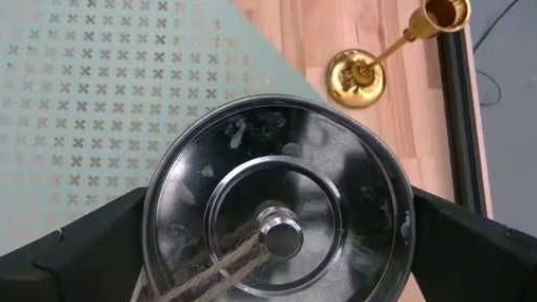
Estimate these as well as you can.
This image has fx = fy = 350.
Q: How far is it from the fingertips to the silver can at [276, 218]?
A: That's about 1.4 centimetres.
